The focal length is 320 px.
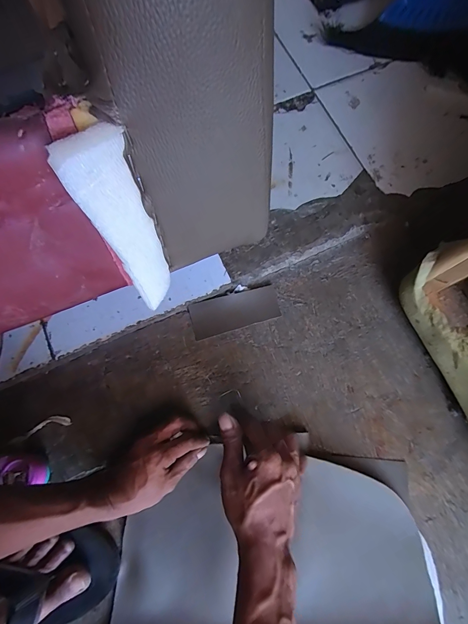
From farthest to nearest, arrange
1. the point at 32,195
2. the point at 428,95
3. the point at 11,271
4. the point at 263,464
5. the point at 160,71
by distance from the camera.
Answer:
the point at 428,95 > the point at 263,464 > the point at 11,271 > the point at 32,195 > the point at 160,71

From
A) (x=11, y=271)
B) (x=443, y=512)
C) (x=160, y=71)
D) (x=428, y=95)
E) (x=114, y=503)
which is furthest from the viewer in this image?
(x=428, y=95)

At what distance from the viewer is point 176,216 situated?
0.205 m

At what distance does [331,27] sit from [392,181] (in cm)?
36.3

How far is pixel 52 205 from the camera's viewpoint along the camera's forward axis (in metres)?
0.172

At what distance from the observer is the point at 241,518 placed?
1.010 ft

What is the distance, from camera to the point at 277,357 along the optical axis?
50.2cm

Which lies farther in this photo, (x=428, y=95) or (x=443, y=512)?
(x=428, y=95)

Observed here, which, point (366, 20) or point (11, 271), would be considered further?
point (366, 20)

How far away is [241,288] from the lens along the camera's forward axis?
526 millimetres

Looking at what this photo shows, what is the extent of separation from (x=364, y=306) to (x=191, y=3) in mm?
476

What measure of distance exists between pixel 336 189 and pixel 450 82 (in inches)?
13.77

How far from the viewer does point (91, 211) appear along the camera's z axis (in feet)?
0.548

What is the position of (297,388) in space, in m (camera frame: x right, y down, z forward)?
(0.095, 0.116, 0.486)

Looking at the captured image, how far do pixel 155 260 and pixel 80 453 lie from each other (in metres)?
0.377

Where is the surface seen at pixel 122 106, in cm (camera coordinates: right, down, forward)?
(-5.0, -9.2, 14.4)

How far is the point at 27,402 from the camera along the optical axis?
0.489m

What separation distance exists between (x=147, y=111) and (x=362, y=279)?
46.7 cm

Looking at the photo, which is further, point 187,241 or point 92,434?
point 92,434

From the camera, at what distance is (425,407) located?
1.553 ft

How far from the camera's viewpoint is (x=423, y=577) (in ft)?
1.344

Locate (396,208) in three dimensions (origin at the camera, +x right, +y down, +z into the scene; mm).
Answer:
(282, -180, 562)

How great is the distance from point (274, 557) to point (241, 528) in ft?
0.122
